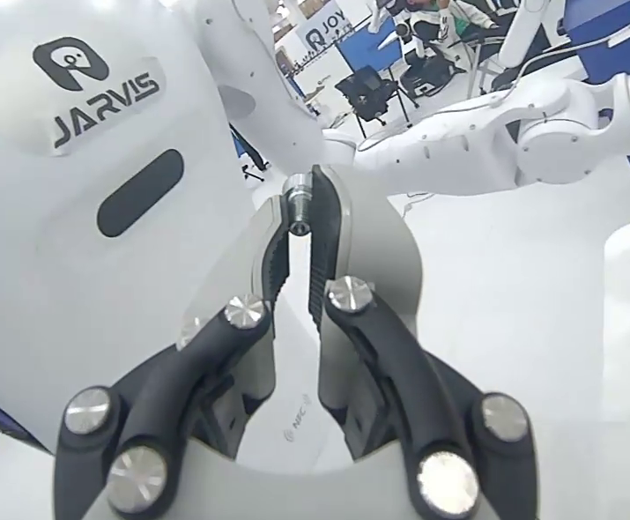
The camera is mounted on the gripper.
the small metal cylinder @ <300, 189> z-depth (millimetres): 126
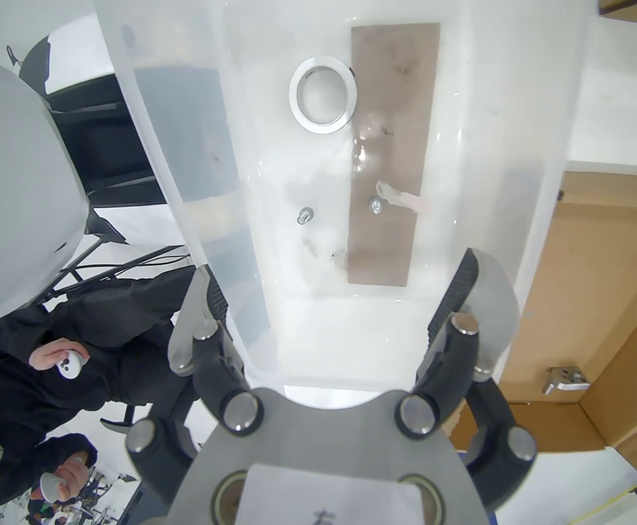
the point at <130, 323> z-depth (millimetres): 680
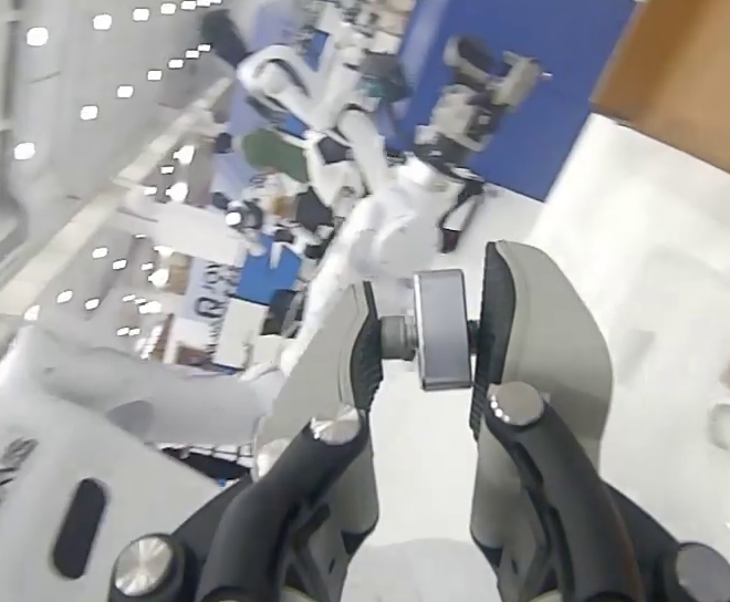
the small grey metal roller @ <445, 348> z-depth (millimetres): 119
